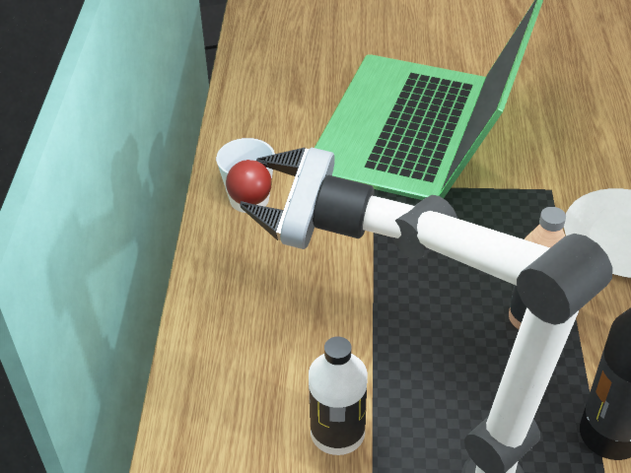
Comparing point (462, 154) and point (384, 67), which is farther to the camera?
point (384, 67)

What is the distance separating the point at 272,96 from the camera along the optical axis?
5.402 ft

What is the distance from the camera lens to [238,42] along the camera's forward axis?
176.1 centimetres

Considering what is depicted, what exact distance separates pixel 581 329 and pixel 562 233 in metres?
0.175

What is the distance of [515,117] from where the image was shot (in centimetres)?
159.4

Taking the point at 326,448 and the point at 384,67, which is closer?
the point at 326,448

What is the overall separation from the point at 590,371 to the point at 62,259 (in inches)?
26.42

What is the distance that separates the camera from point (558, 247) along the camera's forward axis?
0.813 m

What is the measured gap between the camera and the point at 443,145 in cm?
152.7

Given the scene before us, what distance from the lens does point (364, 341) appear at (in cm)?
126.8

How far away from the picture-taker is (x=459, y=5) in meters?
1.838

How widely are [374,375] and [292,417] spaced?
0.397 feet

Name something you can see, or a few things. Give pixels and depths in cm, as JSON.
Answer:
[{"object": "laptop", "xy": [419, 119], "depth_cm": 157.3}, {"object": "ball", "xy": [248, 182], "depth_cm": 114.6}]

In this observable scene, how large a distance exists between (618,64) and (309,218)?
0.838 meters

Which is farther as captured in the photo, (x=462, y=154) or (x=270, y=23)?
(x=270, y=23)

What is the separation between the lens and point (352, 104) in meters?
1.605

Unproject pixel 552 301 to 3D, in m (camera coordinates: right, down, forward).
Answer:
(0.198, 0.054, 0.798)

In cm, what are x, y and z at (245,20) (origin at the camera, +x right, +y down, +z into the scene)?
(-13.2, -41.1, 181.4)
